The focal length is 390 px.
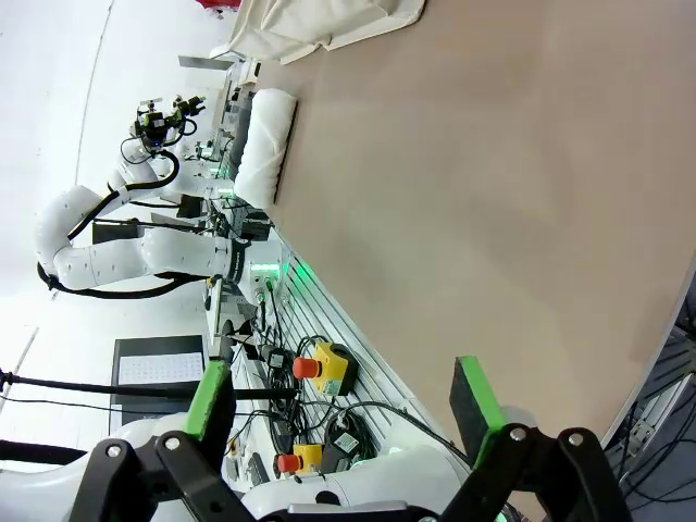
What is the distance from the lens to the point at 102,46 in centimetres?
430.4

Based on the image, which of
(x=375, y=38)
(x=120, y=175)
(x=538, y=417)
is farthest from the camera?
(x=120, y=175)

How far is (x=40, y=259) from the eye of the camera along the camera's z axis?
0.829 meters

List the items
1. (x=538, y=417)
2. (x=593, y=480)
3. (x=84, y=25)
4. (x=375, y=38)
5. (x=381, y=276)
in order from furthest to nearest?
(x=84, y=25)
(x=375, y=38)
(x=381, y=276)
(x=538, y=417)
(x=593, y=480)

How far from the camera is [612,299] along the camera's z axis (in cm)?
16.9

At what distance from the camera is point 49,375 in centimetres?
277.8

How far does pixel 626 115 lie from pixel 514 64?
10.1 centimetres

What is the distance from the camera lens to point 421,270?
12.56 inches

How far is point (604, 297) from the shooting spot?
17.4 cm

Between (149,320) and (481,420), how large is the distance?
4581mm

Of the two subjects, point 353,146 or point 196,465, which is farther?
point 353,146

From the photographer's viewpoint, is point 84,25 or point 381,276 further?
point 84,25

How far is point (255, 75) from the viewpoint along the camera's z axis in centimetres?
206.2

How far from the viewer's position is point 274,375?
3.338 feet

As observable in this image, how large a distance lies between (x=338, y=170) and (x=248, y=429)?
0.989 metres

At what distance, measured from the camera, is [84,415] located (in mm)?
2605

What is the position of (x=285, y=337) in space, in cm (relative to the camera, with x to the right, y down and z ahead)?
(-17.0, 18.5, 103.8)

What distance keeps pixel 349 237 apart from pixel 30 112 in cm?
620.7

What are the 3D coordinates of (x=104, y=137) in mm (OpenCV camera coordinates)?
(-3547, -1907, 4749)

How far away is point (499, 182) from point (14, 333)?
4.605 meters

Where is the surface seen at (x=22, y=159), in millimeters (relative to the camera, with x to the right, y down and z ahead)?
(-4696, -1573, 4101)

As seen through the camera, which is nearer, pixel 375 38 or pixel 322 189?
pixel 375 38

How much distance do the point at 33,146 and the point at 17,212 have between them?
982 millimetres
